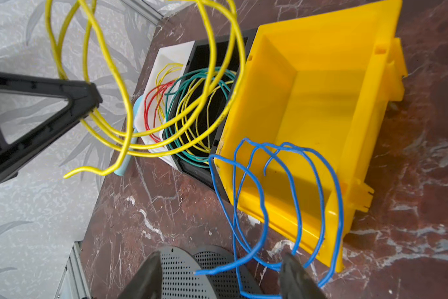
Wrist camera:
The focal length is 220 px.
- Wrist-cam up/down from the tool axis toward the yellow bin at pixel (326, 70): up
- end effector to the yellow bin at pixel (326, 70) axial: 19 centimeters
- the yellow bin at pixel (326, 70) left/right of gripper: right
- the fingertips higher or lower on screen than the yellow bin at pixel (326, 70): lower
